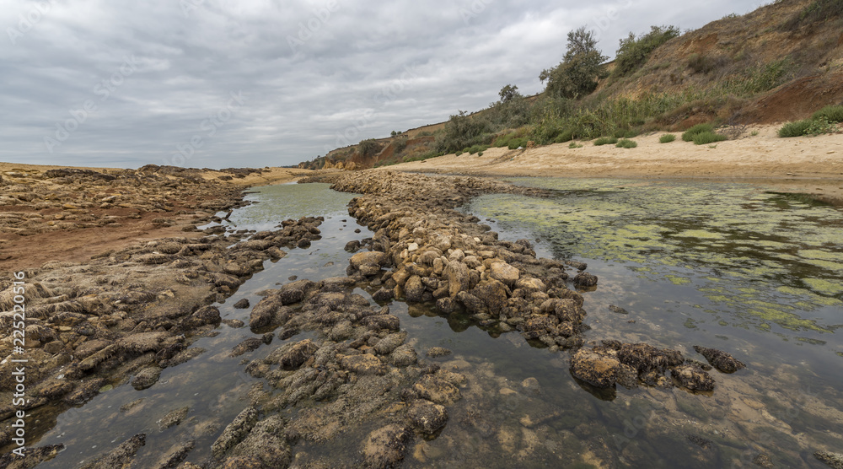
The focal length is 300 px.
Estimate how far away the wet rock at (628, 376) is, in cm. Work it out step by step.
Endpoints: (627, 364), (627, 389)
True size ≈ 24.5 cm
Size in pixels = 389 − 364 = 25 px
Depth = focal length × true size / size in pixels = 300 × 24.5 / 25 = 294.0 cm
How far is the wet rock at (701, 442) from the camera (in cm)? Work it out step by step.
Endpoints: (687, 436), (711, 447)
True size ≈ 21.3 cm
Size in pixels = √((711 − 687)² + (447 − 436)²) = 26 px
Depth = focal length × true size / size in pixels = 300 × 21.3 / 26 = 245.8 cm
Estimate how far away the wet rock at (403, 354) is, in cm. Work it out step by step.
Endpoints: (390, 354), (416, 354)
True size ≈ 31.6 cm
Size in pixels = 416 − 390 = 26 px
Depth = focal length × true size / size in pixels = 300 × 31.6 / 26 = 364.6 cm
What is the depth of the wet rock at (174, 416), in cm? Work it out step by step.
Endpoints: (159, 423), (187, 412)
True size ≈ 29.3 cm
Size in pixels = √((187 − 159)² + (423 − 412)²) = 30 px
Depth = focal length × true size / size in pixels = 300 × 29.3 / 30 = 293.0 cm
